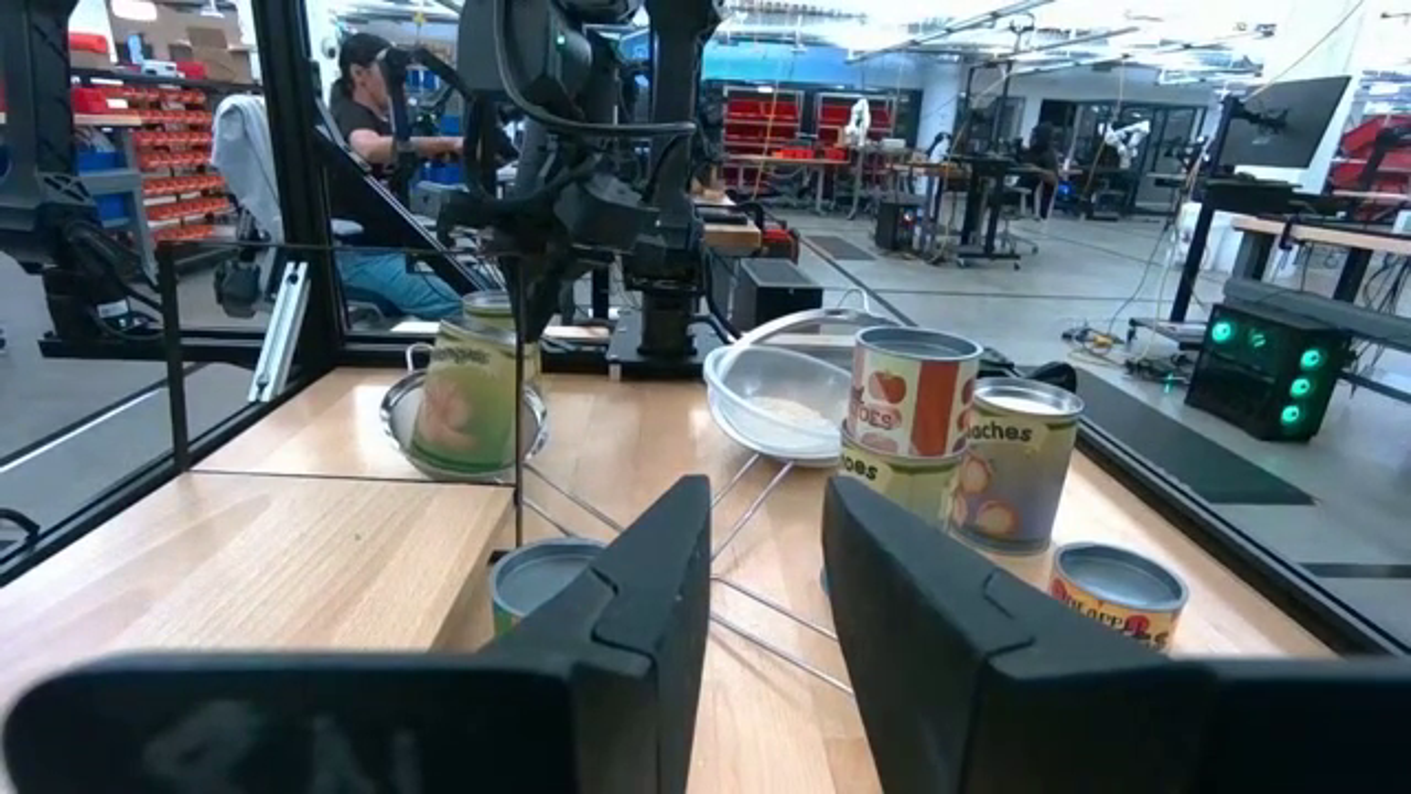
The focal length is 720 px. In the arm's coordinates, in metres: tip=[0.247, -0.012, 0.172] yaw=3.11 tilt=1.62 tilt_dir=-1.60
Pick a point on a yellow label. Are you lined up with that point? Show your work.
Yellow label: pixel (1154, 625)
Spot straight below the gripper: below the image
Gap right in the image ≈ 0.227 m
Gap up in the image ≈ 0.213 m
Image right, in the arm's axes = (cos(yaw), sin(yaw)) = (cos(3.11), sin(3.11)) = (-1.000, 0.032)
Image up, in the arm's axes = (-sin(yaw), cos(yaw)) = (-0.032, -1.000)
Move = gap right × image right + gap up × image up = 0.227 × (-1.000, 0.032) + 0.213 × (-0.032, -1.000) = (-0.234, -0.206) m
Goal = tip + move = (0.247, -0.012) + (-0.234, -0.206) = (0.013, -0.218) m
Distance to move = √((-0.234)² + (-0.206)²) = 0.312 m
Lined up (within 0.02 m)? 0.312 ≥ 0.02, so no
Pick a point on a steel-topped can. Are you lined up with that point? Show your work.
Steel-topped can: pixel (913, 362)
Spot straight below the gripper: below the image
Gap right in the image ≈ 0.093 m
Gap up in the image ≈ 0.237 m
Image right, in the arm's axes = (cos(yaw), sin(yaw)) = (cos(3.11), sin(3.11)) = (-1.000, 0.032)
Image up, in the arm's axes = (-sin(yaw), cos(yaw)) = (-0.032, -1.000)
Move = gap right × image right + gap up × image up = 0.093 × (-1.000, 0.032) + 0.237 × (-0.032, -1.000) = (-0.101, -0.234) m
Goal = tip + move = (0.247, -0.012) + (-0.101, -0.234) = (0.146, -0.246) m
Distance to move = √((-0.101)² + (-0.234)²) = 0.255 m
Lined up (within 0.02 m)? 0.255 ≥ 0.02, so no
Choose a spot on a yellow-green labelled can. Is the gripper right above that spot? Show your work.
Yellow-green labelled can: pixel (918, 481)
Spot straight below the gripper: below the image
Gap right in the image ≈ 0.103 m
Gap up in the image ≈ 0.236 m
Image right, in the arm's axes = (cos(yaw), sin(yaw)) = (cos(3.11), sin(3.11)) = (-1.000, 0.032)
Image up, in the arm's axes = (-sin(yaw), cos(yaw)) = (-0.032, -1.000)
Move = gap right × image right + gap up × image up = 0.103 × (-1.000, 0.032) + 0.236 × (-0.032, -1.000) = (-0.111, -0.233) m
Goal = tip + move = (0.247, -0.012) + (-0.111, -0.233) = (0.136, -0.245) m
Distance to move = √((-0.111)² + (-0.233)²) = 0.258 m
Lined up (within 0.02 m)? 0.258 ≥ 0.02, so no
